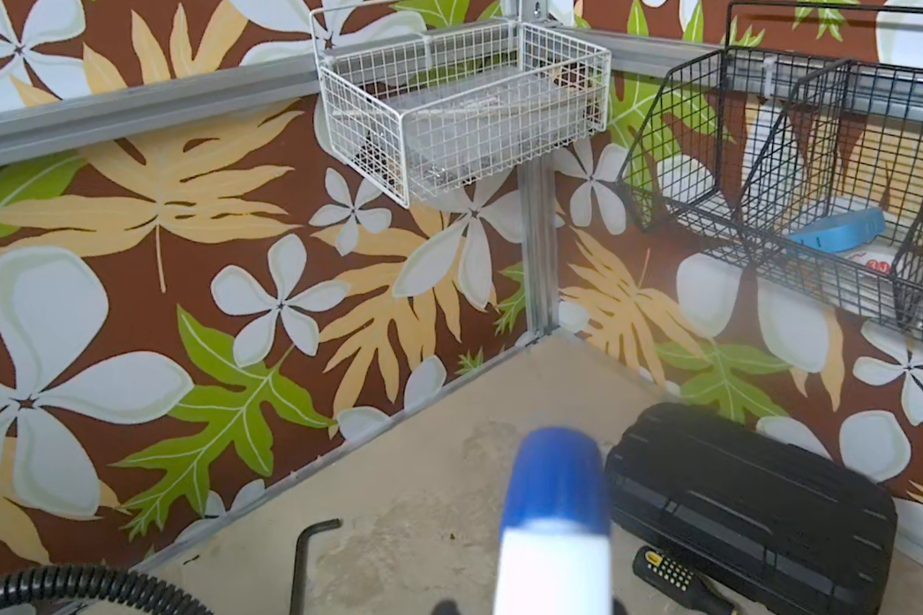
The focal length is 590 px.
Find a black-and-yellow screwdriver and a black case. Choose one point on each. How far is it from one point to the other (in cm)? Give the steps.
Black-and-yellow screwdriver: at (664, 571), depth ~ 53.6 cm
Black case: at (776, 520), depth ~ 52.1 cm
Offset in the image plane ~ 10.6 cm
Depth offset = 53.6 - 52.1 = 1.5 cm
Straight-line distance = sqrt(offset in the image plane**2 + depth offset**2) = sqrt(10.6**2 + 1.5**2) = 10.7 cm
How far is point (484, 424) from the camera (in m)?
0.743
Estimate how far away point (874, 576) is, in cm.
47.6
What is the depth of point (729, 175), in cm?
60.5
